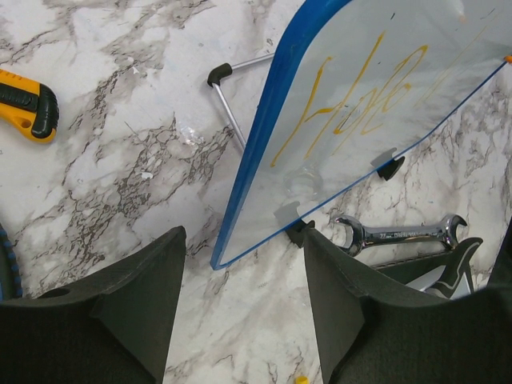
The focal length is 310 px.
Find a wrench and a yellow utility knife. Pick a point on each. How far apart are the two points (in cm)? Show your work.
Wrench: pixel (365, 236), depth ≈ 32.1 cm
Yellow utility knife: pixel (29, 107), depth ≈ 19.8 cm
Offset across the image ≈ 27.4 cm
Depth offset = 32.1 - 19.8 = 12.3 cm
Straight-line distance = sqrt(offset across the image^2 + depth offset^2) = sqrt(27.4^2 + 12.3^2) = 30.0 cm
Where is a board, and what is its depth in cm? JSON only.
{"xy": [369, 74], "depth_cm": 11.6}
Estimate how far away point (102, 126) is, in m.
0.234
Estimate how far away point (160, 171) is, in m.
0.248
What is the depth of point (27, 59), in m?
0.218
